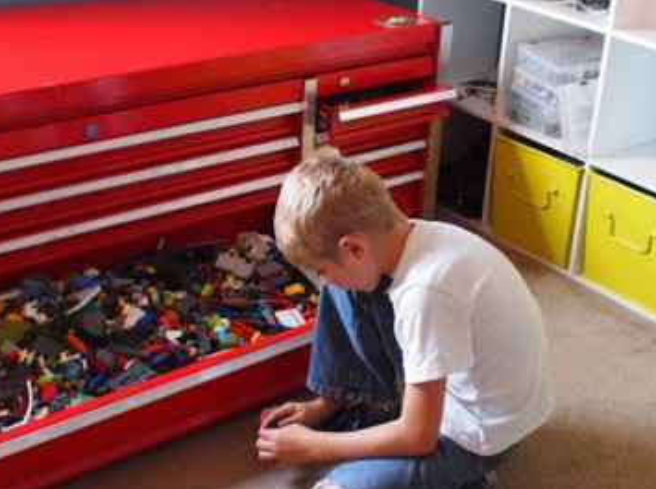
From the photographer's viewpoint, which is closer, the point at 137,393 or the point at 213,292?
the point at 137,393

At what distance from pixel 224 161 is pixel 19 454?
2.53 ft

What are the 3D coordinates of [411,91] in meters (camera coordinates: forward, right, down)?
(2.49, 0.20, -0.37)

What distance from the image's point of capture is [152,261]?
2283 mm

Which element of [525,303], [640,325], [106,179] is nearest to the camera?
[525,303]

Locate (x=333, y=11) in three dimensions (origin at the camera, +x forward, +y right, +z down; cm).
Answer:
(249, 1, -56)

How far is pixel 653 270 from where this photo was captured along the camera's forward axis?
7.88 ft

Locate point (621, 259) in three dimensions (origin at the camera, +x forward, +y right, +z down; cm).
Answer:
(247, 72, 4)

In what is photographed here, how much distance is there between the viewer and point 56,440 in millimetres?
1760

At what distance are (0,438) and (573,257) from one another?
4.87ft

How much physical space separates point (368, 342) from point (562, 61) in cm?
112

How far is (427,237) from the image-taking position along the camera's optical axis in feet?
5.34

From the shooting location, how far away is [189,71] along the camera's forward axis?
206 centimetres

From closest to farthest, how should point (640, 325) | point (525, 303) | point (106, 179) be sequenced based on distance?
point (525, 303) → point (106, 179) → point (640, 325)

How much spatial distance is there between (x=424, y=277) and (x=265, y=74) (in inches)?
31.2

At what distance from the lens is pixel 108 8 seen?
8.03 feet

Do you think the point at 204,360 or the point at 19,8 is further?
the point at 19,8

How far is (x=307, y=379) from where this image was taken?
197 cm

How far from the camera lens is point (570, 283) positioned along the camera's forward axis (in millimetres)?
2595

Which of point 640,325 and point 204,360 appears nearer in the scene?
point 204,360

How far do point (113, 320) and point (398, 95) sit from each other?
85 centimetres

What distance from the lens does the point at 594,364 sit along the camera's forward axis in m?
2.26

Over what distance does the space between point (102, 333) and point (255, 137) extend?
54 centimetres
